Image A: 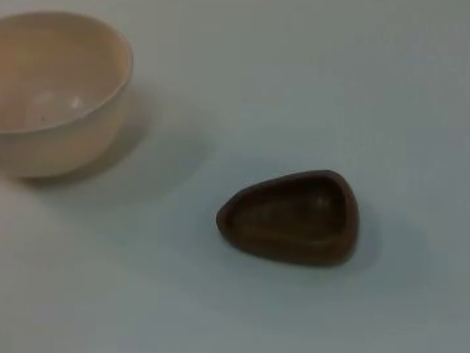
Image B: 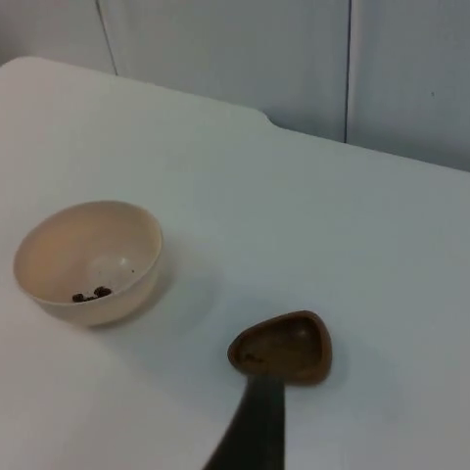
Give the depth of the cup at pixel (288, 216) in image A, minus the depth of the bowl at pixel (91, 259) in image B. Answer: -4.9 inches
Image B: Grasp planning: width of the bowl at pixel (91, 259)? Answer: About 5.6 inches
